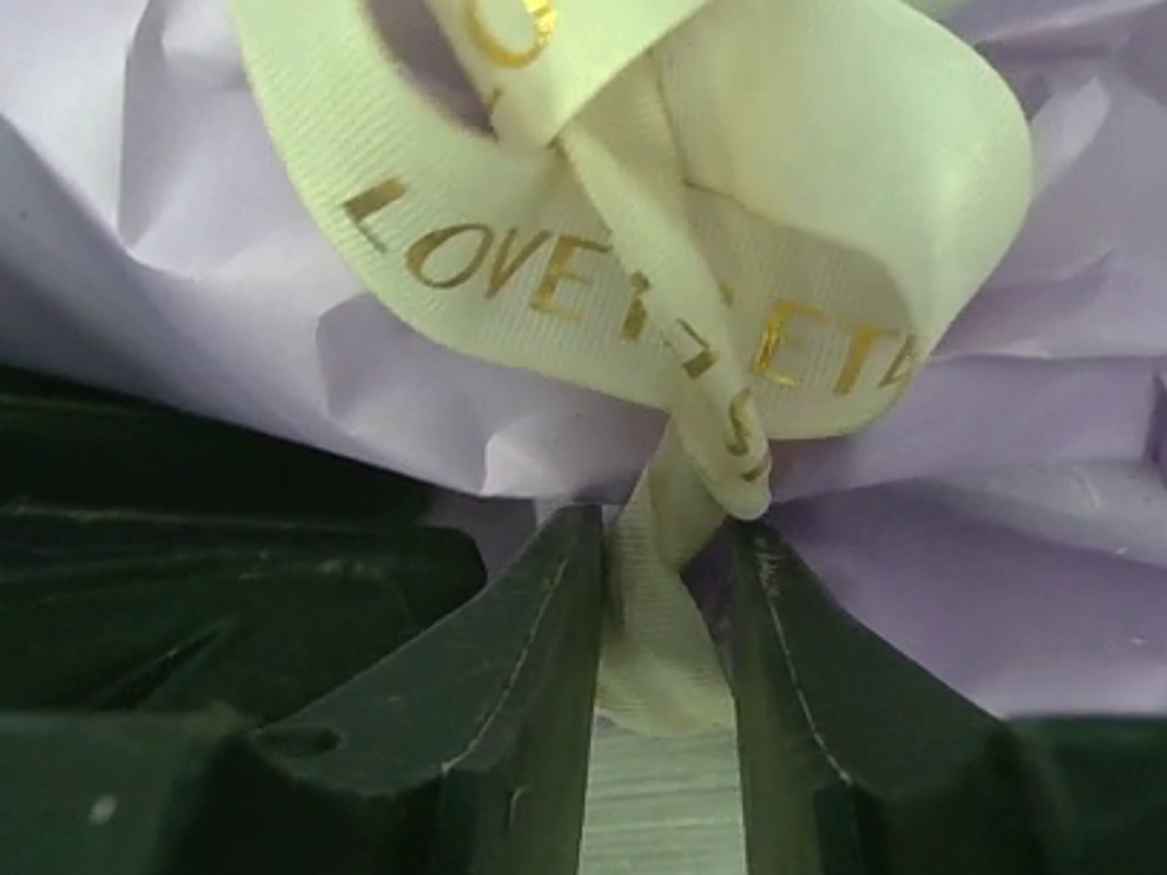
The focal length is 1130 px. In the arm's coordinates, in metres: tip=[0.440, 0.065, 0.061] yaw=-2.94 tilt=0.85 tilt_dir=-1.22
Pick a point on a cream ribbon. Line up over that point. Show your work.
Cream ribbon: at (678, 98)
Spot straight below the gripper: (659, 547)
Gap right in the image ≈ 0.008 m
Gap up in the image ≈ 0.050 m
Image right, in the arm's axes = (cos(yaw), sin(yaw)) = (cos(-2.94), sin(-2.94)) = (-0.980, -0.200)
Image up, in the arm's axes = (-sin(yaw), cos(yaw)) = (0.200, -0.980)
Move = gap right * image right + gap up * image up = 0.008 * (-0.980, -0.200) + 0.050 * (0.200, -0.980) = (0.002, -0.051) m
Goal = tip + move = (0.440, 0.065) + (0.002, -0.051) = (0.442, 0.014) m
Distance to move = sqrt(0.002^2 + (-0.051)^2) = 0.051 m
Lined up before moving (within 0.02 m)? 0.051 >= 0.02, so no
